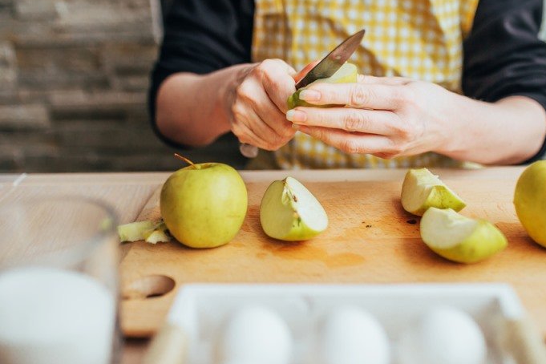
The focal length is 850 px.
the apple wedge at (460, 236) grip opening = 3.6 centimeters
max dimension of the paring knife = 15.3 centimeters
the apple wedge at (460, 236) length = 6.8 centimeters
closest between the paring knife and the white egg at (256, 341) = the white egg
